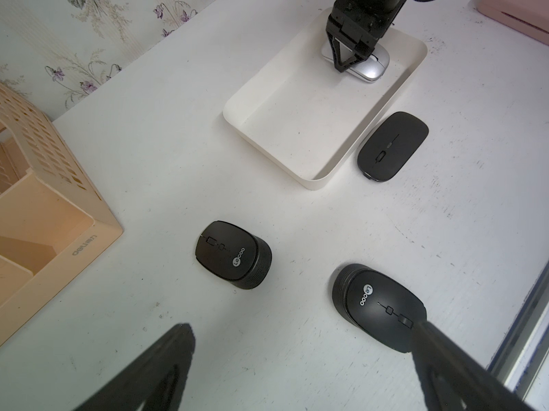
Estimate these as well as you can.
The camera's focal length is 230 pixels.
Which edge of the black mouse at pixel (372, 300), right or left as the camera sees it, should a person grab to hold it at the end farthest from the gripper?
right
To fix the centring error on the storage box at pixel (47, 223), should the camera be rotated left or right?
left
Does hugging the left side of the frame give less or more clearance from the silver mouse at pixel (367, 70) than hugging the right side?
more
